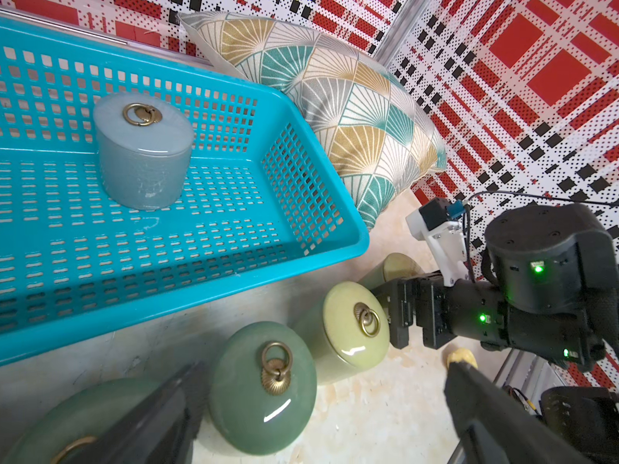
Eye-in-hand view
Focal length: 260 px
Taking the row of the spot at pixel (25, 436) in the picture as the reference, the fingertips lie above it.
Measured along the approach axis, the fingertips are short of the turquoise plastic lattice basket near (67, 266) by 12.9 centimetres.
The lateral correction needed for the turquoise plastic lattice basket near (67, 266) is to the left.
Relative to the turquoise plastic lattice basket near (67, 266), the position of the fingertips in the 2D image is lower.
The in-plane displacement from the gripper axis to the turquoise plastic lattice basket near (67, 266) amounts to 22.8 centimetres to the left and 4.4 centimetres down.
